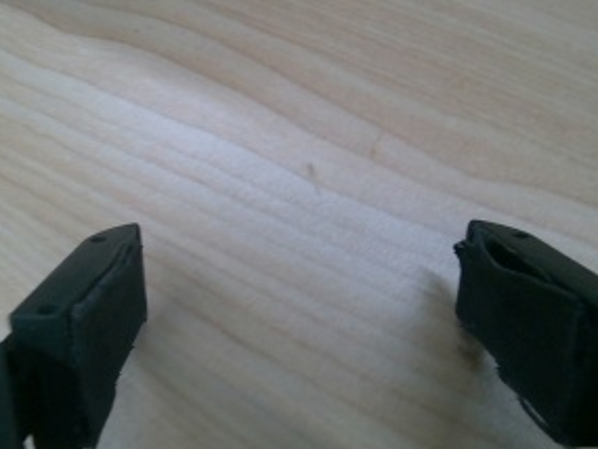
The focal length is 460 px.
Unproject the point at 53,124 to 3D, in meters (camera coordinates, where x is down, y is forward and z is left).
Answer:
(-0.028, 0.124, 0.070)

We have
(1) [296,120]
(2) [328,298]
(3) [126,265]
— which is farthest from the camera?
(1) [296,120]

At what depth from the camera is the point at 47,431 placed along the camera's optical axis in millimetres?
64

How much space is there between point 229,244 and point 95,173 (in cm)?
4.2

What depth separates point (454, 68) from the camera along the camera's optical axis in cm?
14.0

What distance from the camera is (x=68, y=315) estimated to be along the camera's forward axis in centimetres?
6.1

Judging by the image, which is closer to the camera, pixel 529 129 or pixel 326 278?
pixel 326 278

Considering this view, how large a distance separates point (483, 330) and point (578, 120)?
79 mm

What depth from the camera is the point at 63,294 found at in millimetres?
65

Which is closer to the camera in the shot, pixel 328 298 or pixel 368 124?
pixel 328 298

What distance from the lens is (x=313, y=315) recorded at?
105mm

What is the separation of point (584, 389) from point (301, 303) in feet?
0.181

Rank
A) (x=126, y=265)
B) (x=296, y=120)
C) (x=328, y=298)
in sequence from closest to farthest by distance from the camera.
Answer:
1. (x=126, y=265)
2. (x=328, y=298)
3. (x=296, y=120)

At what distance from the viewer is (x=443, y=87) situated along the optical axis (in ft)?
0.447

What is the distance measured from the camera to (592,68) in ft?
0.465

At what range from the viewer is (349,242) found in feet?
0.371

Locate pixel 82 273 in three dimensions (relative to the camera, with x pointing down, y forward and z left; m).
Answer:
(0.008, 0.071, 0.035)

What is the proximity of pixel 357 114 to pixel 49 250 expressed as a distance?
0.294 ft

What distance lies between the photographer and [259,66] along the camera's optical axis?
13.6 cm

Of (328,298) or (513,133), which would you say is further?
(513,133)

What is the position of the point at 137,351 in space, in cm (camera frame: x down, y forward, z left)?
(2.8, 9.9, 3.6)

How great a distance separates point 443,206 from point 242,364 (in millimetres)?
63

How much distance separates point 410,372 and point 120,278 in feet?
0.209
